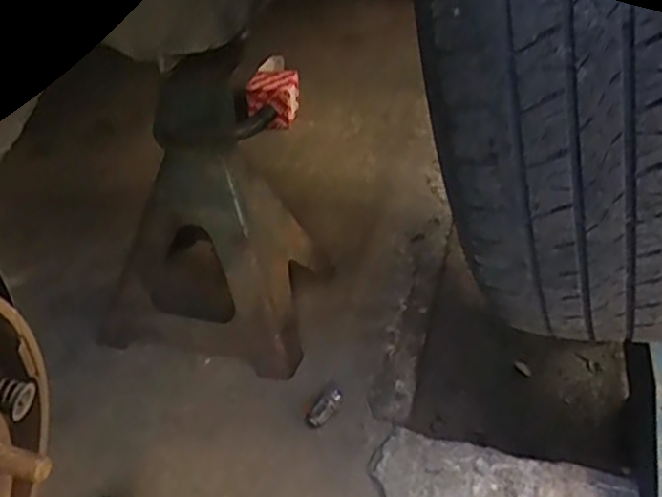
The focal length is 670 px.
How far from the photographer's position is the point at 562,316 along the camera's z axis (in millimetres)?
543

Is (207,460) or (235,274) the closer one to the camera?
(207,460)

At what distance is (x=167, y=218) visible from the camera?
792mm

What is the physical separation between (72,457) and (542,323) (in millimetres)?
508

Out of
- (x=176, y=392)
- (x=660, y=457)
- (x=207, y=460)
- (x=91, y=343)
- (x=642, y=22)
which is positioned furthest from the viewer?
(x=91, y=343)

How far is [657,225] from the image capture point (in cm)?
42.0

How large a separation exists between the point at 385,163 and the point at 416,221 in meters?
0.18

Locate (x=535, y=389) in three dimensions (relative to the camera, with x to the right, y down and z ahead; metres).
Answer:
(0.272, 0.188, 0.890)

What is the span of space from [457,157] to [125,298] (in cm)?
53.5

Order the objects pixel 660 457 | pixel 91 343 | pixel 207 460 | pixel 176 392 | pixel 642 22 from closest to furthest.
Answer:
pixel 642 22 → pixel 660 457 → pixel 207 460 → pixel 176 392 → pixel 91 343

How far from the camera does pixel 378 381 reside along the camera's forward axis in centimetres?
82.4

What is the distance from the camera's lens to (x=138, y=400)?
77.5 cm

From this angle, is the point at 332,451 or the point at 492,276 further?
the point at 332,451

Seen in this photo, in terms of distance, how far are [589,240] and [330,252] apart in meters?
0.58

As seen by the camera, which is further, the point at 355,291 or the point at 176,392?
the point at 355,291

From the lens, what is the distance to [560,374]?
0.92 meters

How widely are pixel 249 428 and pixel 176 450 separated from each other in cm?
8.2

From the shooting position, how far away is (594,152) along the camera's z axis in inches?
15.98

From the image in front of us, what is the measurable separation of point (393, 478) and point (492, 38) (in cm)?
47.4

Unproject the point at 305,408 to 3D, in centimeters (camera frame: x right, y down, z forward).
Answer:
(-3.0, 18.4, 77.0)

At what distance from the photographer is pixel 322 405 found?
746mm

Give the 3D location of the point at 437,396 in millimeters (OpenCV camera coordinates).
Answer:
(135, 188, 851)

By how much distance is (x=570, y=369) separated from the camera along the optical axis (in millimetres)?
919
